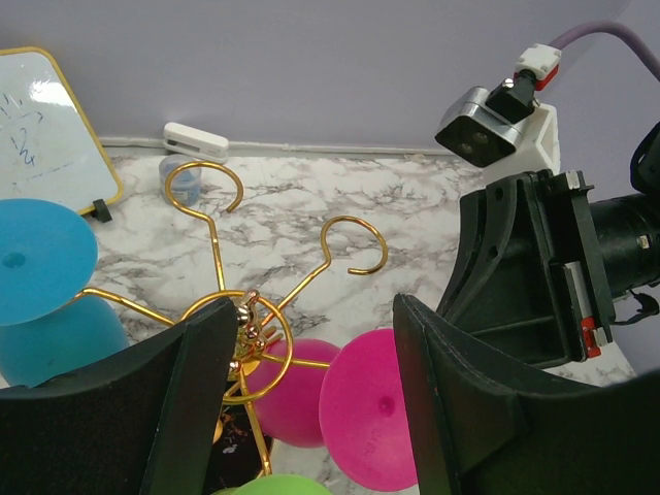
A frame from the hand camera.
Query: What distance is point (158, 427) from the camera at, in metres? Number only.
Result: 0.081
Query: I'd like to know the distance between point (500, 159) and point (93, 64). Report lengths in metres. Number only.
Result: 0.566
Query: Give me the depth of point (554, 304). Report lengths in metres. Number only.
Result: 0.203
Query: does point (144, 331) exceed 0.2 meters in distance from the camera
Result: Yes
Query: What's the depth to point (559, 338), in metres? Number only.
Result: 0.202
